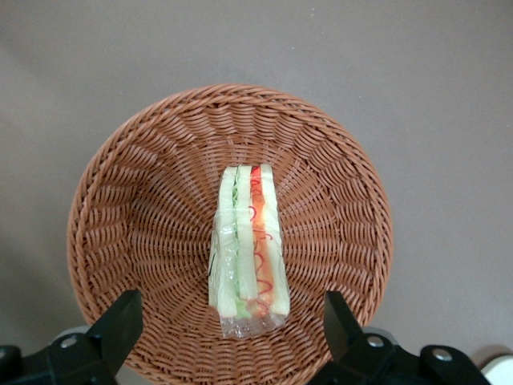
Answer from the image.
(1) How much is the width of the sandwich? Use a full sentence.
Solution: The true width of the sandwich is 59 millimeters.
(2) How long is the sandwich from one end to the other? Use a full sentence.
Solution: At full length, the sandwich measures close to 148 millimeters.
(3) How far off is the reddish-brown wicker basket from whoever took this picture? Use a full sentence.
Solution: The reddish-brown wicker basket lies at roughly 314 millimeters from the camera.
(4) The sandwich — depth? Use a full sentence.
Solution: From the lens, the sandwich is about 237 millimeters away.
